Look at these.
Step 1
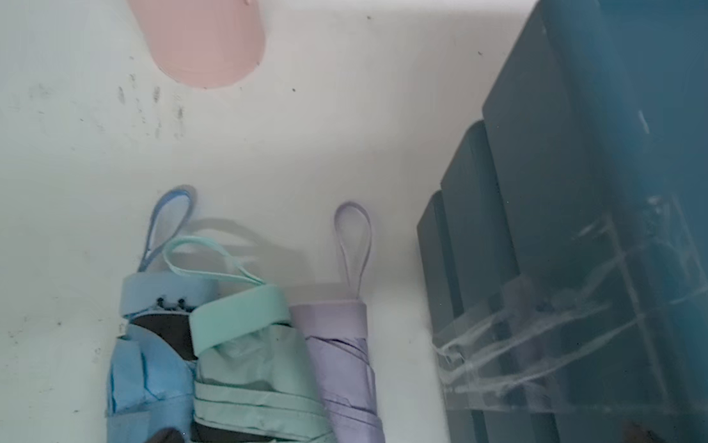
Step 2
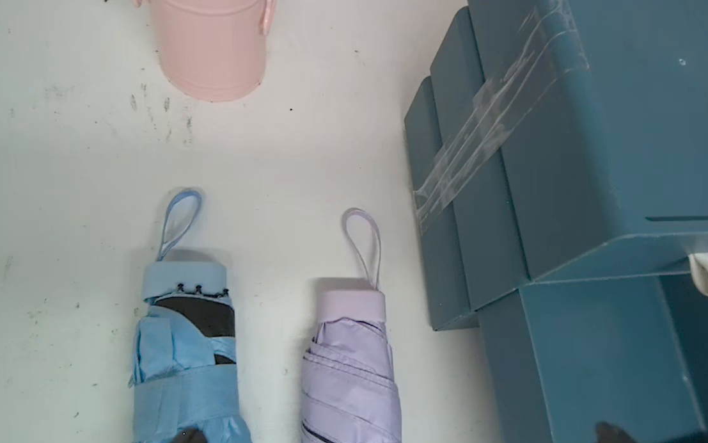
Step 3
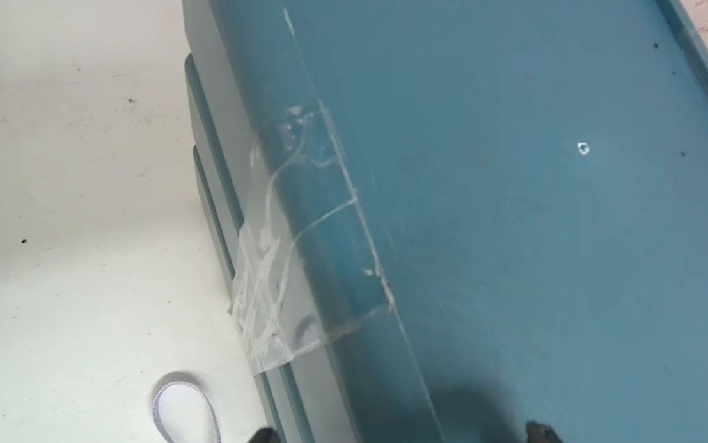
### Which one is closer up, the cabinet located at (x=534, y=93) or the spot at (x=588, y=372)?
The spot at (x=588, y=372)

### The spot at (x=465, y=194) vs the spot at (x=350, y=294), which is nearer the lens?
The spot at (x=350, y=294)

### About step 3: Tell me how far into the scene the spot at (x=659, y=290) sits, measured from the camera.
12.3 centimeters

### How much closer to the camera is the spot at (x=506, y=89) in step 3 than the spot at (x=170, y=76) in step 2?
28.2 centimeters

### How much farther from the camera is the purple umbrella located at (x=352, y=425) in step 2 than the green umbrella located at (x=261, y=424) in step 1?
7.1 centimeters

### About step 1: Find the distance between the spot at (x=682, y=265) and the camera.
10.1 centimeters

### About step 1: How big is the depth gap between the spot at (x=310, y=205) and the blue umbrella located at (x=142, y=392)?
8.9 centimeters

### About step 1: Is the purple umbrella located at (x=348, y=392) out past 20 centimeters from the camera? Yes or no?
Yes

